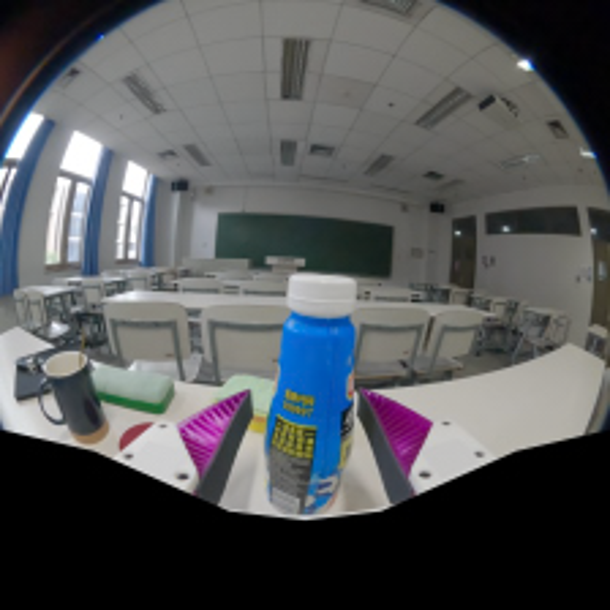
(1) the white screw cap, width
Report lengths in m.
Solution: 0.02 m
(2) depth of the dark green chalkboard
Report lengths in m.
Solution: 5.73 m
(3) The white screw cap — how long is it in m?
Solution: 0.03 m
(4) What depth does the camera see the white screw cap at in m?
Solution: 0.12 m
